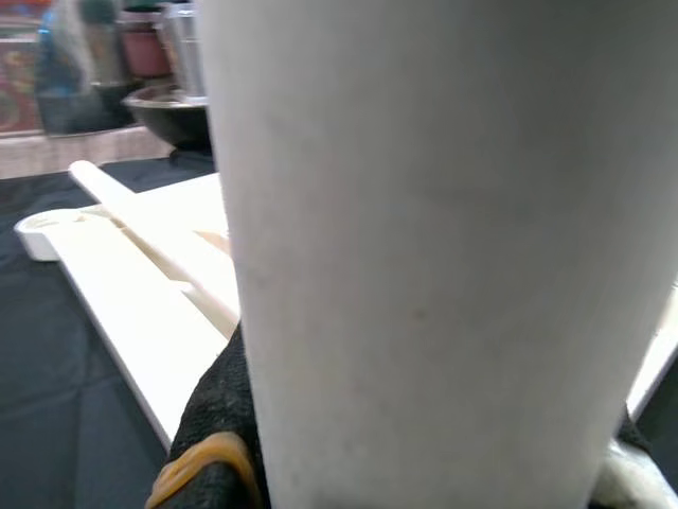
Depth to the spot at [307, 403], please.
5.7 centimetres

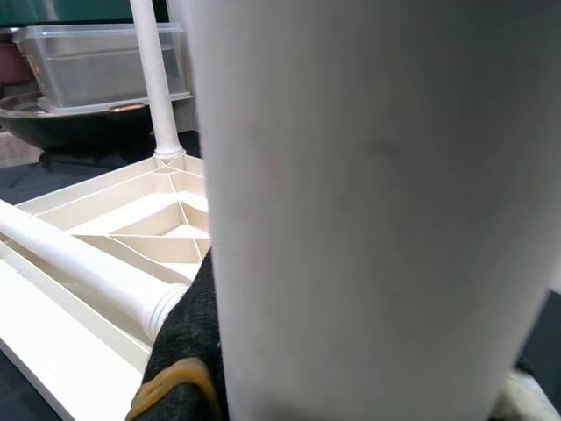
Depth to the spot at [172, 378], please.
6.3 centimetres

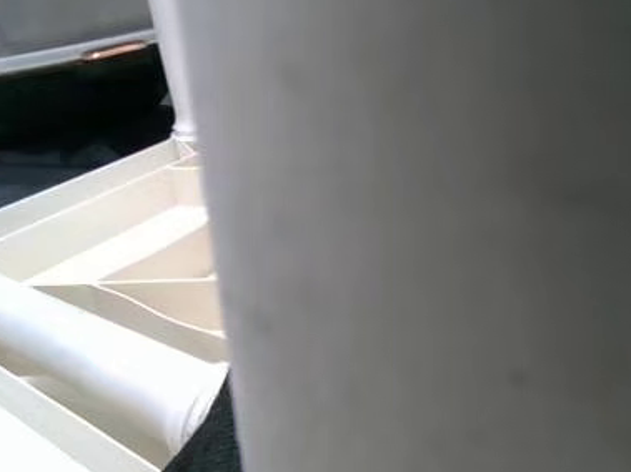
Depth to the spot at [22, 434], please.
28.8 centimetres

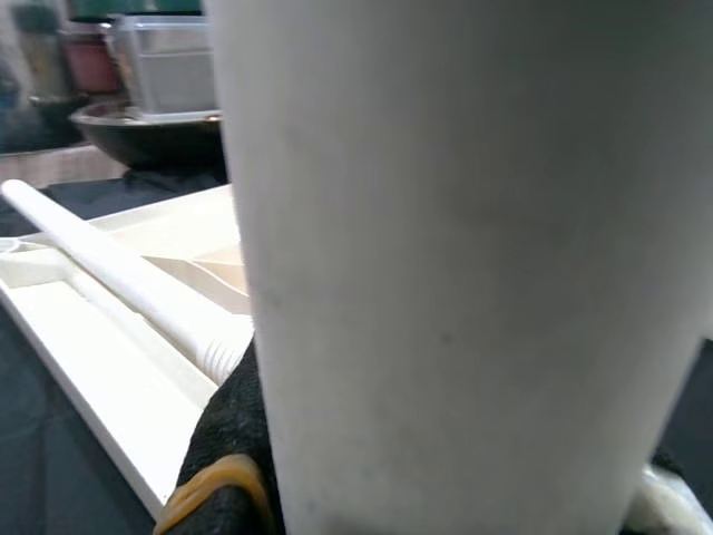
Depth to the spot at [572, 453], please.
5.3 centimetres

